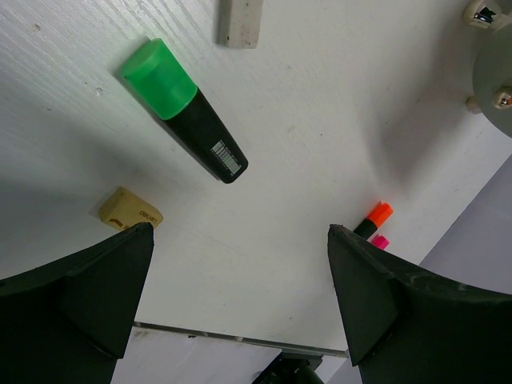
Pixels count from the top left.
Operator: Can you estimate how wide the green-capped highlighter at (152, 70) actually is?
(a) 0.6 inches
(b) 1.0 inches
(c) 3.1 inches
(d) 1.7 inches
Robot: (b) 1.0 inches
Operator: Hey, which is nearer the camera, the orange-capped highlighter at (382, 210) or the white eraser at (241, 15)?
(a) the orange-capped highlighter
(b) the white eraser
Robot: (b) the white eraser
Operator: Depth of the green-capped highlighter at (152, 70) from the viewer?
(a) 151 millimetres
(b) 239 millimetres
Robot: (a) 151 millimetres
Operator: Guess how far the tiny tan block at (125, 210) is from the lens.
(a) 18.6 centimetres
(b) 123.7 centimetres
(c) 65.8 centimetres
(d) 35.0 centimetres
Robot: (a) 18.6 centimetres
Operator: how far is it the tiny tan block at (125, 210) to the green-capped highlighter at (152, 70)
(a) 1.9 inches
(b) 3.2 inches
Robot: (b) 3.2 inches
